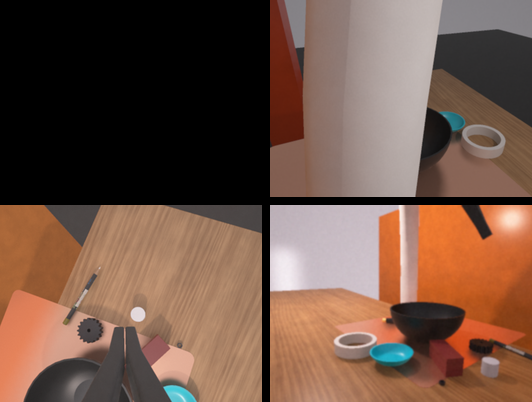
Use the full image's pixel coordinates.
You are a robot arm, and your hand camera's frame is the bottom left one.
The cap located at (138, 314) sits 329 mm from the camera.
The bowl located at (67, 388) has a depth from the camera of 344 mm.
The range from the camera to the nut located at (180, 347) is 331 mm.
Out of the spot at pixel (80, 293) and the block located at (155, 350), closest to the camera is the block located at (155, 350).
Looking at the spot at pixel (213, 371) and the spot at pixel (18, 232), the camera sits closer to the spot at pixel (213, 371).
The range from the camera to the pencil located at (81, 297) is 362 mm.
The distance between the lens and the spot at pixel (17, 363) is 373 mm.
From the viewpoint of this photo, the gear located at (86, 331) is 344 mm away.
